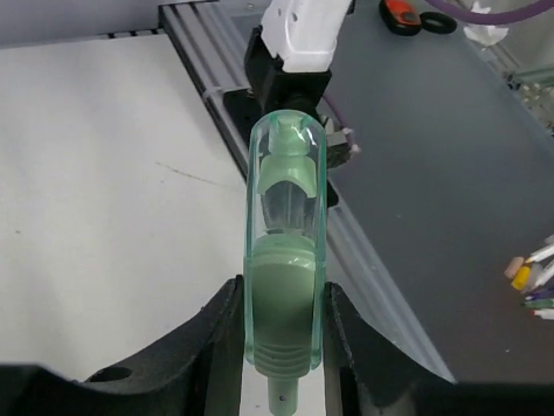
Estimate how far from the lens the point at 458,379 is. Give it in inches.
17.7 in
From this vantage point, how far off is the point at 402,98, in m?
0.685 m
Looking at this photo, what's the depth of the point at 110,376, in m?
0.072 m
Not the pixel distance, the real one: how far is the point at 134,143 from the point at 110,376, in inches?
19.5 in
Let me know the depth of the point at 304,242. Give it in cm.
13.1 cm
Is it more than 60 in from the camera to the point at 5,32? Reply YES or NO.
NO
